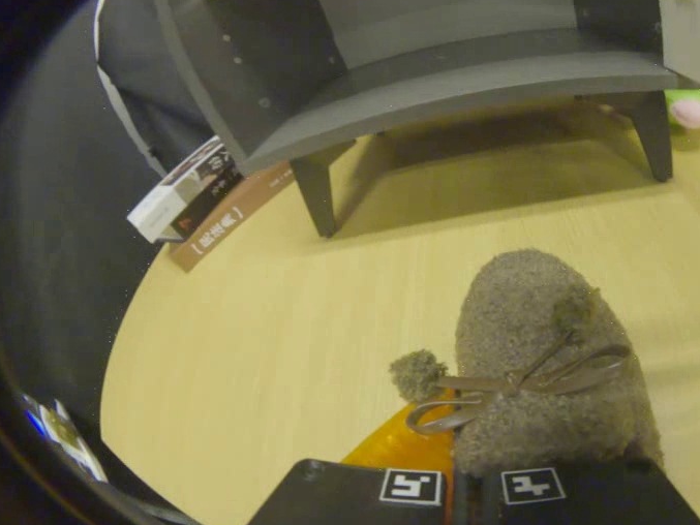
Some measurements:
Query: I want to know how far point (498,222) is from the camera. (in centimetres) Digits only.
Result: 27.2
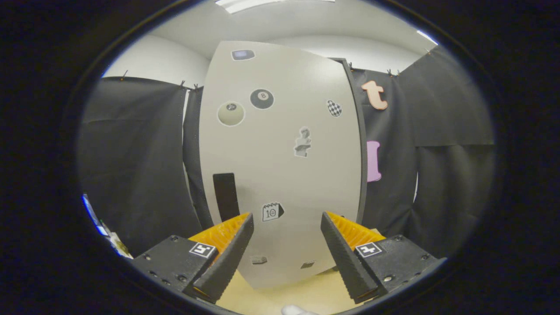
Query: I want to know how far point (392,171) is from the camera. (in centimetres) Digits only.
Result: 75.8
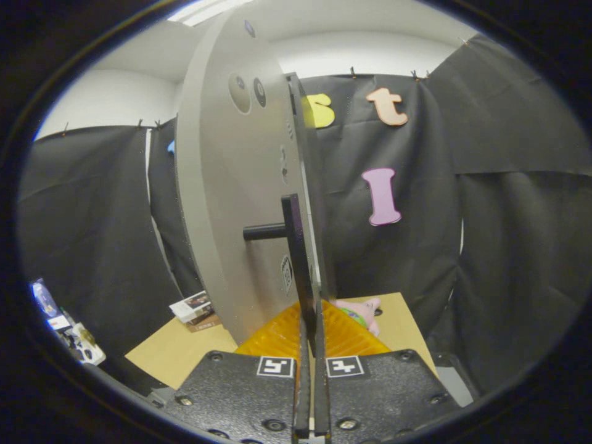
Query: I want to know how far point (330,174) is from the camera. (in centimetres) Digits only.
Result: 66.0
